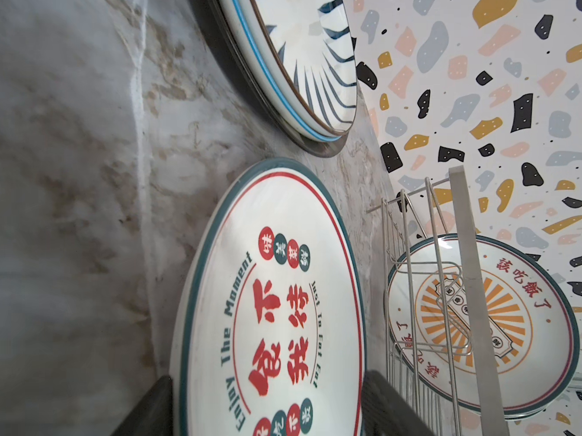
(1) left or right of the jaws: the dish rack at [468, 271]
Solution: right
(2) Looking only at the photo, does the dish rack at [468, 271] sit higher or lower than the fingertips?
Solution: higher
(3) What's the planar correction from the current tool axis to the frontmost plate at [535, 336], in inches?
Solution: right 11.1, down 5.7
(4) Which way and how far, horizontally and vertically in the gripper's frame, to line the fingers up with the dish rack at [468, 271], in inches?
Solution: right 7.2, down 2.4
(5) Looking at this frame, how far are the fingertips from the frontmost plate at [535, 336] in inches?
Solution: 14.0
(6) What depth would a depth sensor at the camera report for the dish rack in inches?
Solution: 10.2
